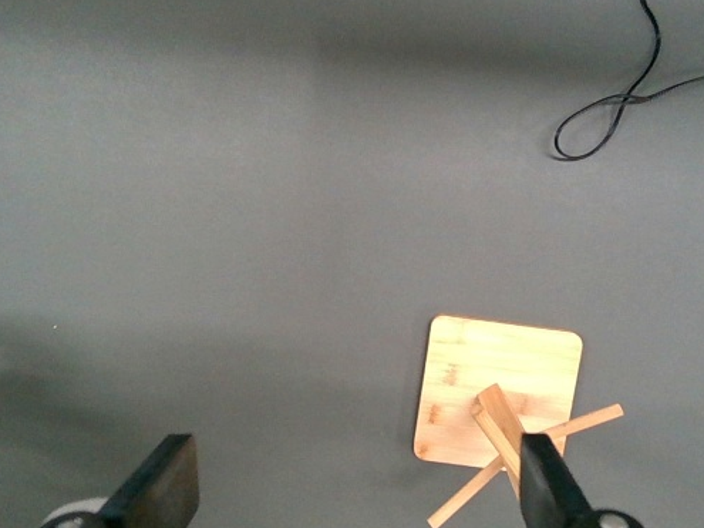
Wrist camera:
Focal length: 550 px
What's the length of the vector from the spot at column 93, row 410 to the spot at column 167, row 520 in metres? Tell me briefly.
0.560 meters
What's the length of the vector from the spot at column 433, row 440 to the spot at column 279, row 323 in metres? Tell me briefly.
0.207 meters
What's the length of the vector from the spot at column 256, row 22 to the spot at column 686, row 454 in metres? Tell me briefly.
0.647 meters
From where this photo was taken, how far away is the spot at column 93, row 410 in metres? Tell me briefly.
Close to 0.628 meters.
